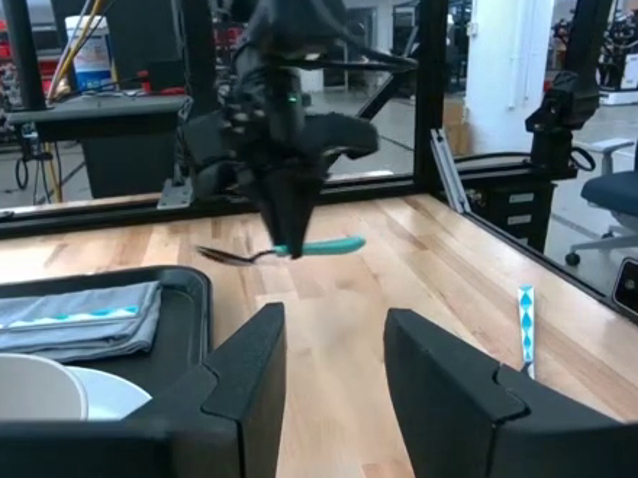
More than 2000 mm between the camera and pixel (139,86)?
No

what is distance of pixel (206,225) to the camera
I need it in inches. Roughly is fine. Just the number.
27

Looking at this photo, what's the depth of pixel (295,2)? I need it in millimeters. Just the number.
337

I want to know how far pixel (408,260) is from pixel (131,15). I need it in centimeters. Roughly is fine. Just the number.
129

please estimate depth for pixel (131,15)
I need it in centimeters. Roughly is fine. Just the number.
140

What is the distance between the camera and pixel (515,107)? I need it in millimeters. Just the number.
3702

